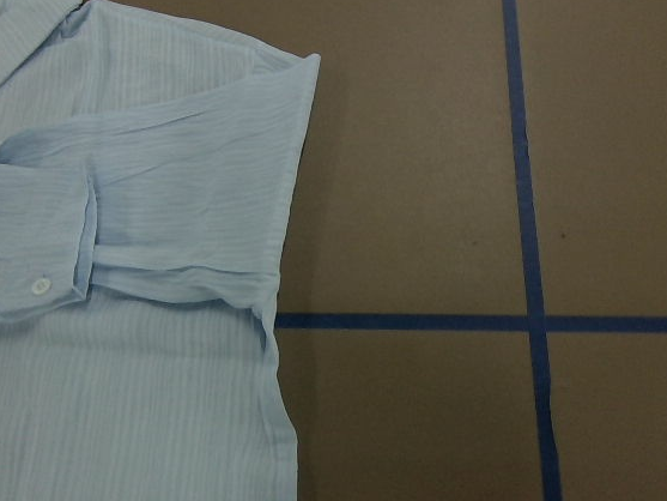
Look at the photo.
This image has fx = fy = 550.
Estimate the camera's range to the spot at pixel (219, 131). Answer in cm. Approximately 39.2cm.
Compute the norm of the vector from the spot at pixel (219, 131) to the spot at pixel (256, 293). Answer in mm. Approximately 130mm.
